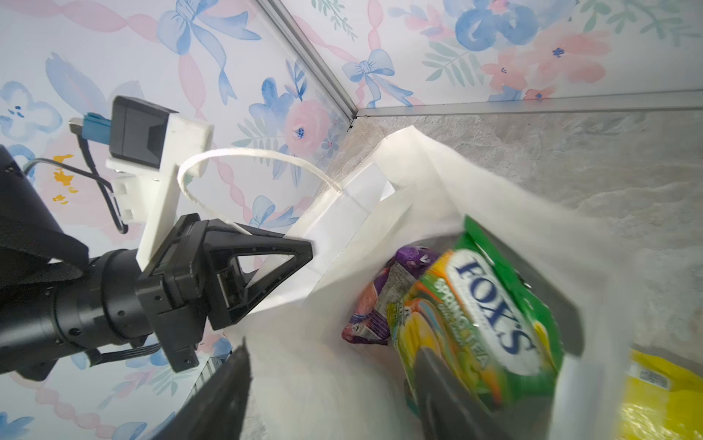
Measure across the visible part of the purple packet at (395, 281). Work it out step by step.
Physical size ≈ 12.6 cm
Edge pixels: (359, 343), (417, 246)
Size in pixels = √((417 - 359)² + (343 - 246)²) = 113 px
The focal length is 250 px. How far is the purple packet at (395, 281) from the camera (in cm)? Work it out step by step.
Depth = focal length × physical size / size in pixels = 250 × 12.6 / 113 = 27.9 cm
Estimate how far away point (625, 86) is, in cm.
32.2
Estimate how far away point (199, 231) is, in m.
0.177
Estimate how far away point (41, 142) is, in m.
0.364
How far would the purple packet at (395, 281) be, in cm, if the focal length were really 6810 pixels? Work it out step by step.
Depth = focal length × physical size / size in pixels = 6810 × 12.6 / 113 = 759.3 cm
